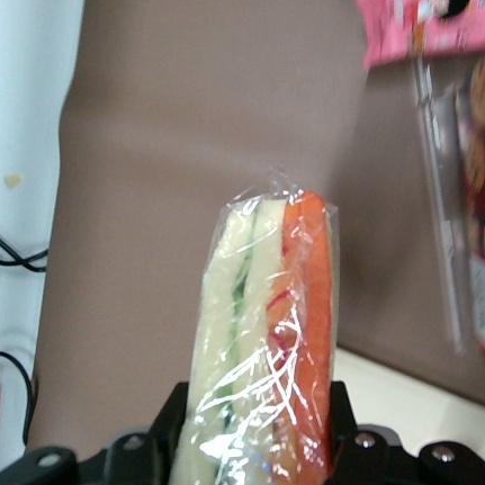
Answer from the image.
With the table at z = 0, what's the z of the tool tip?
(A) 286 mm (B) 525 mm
A
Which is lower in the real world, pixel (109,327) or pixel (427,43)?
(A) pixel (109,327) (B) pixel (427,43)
A
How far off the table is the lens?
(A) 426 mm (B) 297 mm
A
